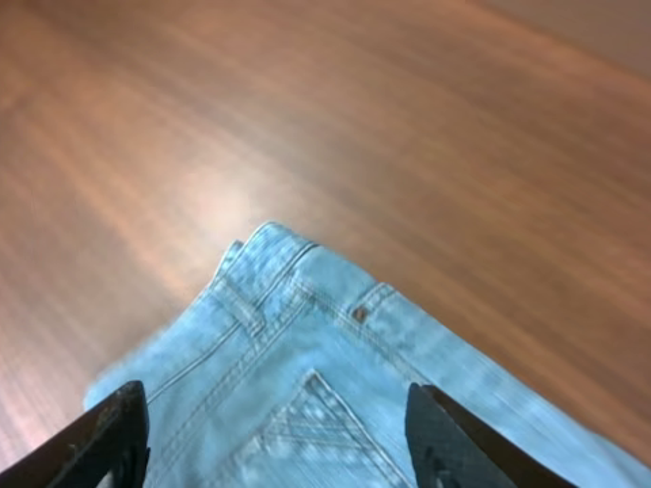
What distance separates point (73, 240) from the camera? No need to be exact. 361 millimeters or so.
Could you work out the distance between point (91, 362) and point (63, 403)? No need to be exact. ~34 millimeters
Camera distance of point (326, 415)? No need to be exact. 289 millimeters from the camera.
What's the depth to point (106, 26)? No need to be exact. 461 millimeters from the camera.
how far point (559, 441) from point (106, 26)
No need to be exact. I get 556 millimeters.
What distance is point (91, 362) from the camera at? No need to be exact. Roughly 320 millimeters from the viewpoint.
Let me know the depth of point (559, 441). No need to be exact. Roughly 281 millimeters from the viewpoint.
